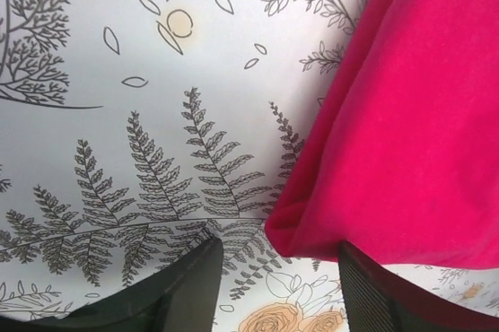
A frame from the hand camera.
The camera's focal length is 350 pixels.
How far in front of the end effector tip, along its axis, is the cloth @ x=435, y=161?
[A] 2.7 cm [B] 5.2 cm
A
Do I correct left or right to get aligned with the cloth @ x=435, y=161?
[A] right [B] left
A
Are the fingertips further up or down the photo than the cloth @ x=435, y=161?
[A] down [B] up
A
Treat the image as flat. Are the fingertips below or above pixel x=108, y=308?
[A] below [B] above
B
